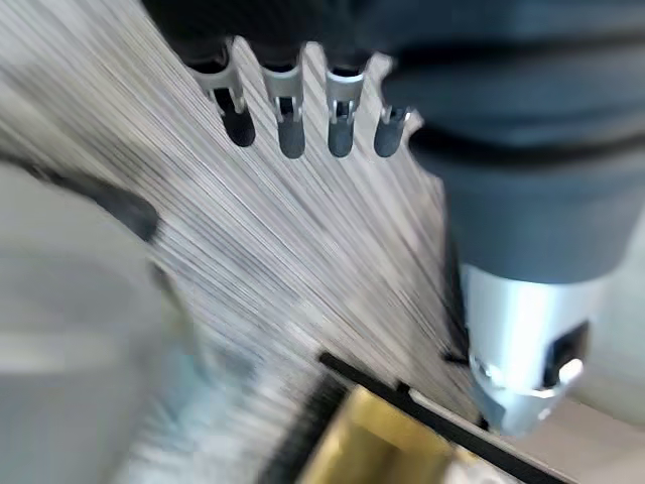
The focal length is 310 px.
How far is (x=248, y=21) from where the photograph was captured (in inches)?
2.57

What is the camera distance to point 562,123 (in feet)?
0.162

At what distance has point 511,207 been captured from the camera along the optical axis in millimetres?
62

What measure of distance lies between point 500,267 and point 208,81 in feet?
0.357

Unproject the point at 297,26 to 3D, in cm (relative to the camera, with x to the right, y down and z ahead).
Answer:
(-0.6, -4.6, 6.3)

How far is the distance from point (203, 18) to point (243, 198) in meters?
0.493

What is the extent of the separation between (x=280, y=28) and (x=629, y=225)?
3.17 inches

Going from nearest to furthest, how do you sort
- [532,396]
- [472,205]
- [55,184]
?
[472,205], [532,396], [55,184]

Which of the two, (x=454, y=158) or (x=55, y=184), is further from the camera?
(x=55, y=184)

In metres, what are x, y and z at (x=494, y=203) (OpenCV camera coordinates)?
(0.033, -0.011, 0.063)

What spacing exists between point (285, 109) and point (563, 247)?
12.0 cm

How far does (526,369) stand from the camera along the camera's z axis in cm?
8.8

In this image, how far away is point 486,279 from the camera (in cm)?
7.9

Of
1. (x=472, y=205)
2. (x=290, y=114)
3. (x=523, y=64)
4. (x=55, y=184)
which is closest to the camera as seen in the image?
(x=523, y=64)

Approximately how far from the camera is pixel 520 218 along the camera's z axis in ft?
0.207

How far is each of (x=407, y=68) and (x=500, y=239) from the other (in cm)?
4.0

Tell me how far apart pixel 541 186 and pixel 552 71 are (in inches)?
0.73

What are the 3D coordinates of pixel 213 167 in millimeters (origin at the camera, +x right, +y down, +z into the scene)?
(-181, -143, 490)

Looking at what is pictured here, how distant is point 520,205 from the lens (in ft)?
0.200

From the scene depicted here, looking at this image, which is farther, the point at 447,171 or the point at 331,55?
the point at 331,55

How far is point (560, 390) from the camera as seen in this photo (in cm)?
9.3

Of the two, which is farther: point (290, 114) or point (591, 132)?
point (290, 114)

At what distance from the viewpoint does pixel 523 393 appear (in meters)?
0.093
